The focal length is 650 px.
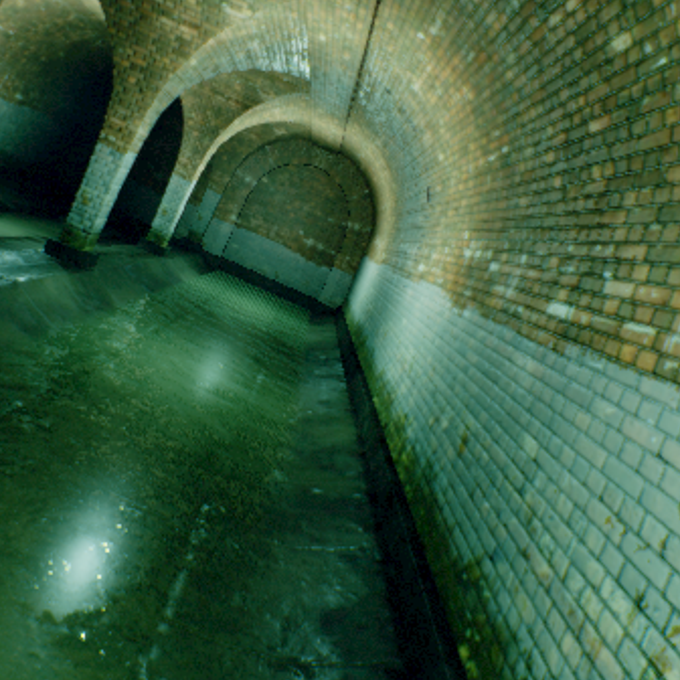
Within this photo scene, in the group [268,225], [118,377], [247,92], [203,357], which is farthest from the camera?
[268,225]

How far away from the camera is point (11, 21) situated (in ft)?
39.5

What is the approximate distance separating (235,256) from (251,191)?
2.03m

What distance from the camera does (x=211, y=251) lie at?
1886cm

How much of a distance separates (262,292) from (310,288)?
147 centimetres

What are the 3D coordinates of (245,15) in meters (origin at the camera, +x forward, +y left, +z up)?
(7.70, 1.21, 4.18)

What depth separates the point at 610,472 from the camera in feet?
9.45

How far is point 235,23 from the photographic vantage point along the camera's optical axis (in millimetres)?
7870

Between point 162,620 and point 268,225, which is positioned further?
point 268,225

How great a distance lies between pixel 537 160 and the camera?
4838 millimetres

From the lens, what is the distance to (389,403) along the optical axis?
751cm

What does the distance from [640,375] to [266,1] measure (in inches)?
258

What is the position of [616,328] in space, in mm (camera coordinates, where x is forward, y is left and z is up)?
(3208, -1275, 81)

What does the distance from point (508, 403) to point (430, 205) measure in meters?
5.66

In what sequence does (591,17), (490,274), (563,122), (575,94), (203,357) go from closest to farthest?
(591,17) < (575,94) < (563,122) < (490,274) < (203,357)

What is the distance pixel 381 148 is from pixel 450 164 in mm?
5364

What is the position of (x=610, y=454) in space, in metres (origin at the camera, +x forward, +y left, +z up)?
(2.92, -1.10, -0.44)

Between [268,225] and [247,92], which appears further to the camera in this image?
[268,225]

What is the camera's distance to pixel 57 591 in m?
3.65

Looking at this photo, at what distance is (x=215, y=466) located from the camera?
6.20 m

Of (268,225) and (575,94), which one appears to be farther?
(268,225)

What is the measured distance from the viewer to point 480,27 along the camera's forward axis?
16.8ft

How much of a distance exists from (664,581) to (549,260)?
2350 millimetres
